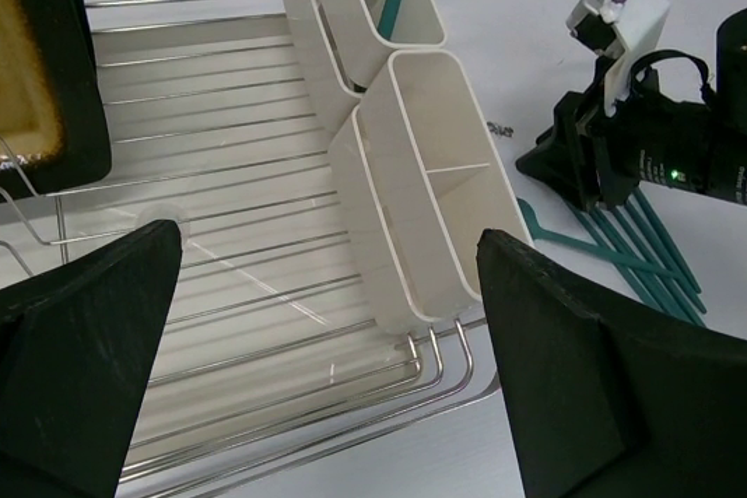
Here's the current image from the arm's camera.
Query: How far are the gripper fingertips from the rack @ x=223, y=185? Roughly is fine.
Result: 0.26 m
